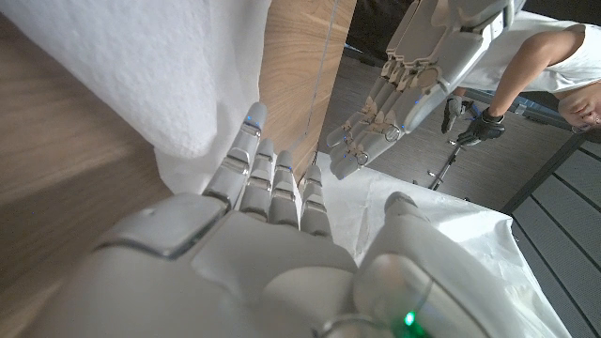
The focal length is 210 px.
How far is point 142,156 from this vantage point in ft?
0.505

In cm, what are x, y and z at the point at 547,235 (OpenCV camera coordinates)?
(161.9, 36.2, 139.2)

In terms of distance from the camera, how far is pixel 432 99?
5.19 inches

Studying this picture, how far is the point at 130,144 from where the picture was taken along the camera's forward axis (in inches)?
5.65

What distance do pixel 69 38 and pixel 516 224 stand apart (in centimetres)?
235.8

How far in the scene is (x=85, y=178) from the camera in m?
0.125

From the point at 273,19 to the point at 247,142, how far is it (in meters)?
0.205

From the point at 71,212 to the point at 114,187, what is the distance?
0.079ft

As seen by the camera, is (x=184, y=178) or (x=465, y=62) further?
(x=184, y=178)

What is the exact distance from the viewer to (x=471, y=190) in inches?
68.58

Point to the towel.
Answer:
[161,65]

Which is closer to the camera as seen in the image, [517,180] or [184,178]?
[184,178]

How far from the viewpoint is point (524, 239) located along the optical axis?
59.49 inches

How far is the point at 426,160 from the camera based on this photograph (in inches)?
67.14

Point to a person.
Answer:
[554,52]

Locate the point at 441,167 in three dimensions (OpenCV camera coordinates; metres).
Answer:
(1.127, -0.067, 1.709)

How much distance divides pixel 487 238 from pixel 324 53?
805 millimetres

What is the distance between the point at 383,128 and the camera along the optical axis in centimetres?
18.5

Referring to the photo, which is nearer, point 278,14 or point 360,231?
point 278,14
